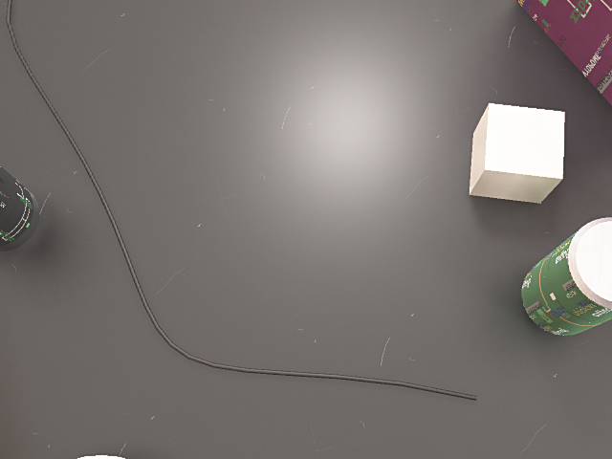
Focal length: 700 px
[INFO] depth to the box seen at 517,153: 0.570 m
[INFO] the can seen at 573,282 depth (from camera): 0.482 m
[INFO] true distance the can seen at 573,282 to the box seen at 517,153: 0.132 m
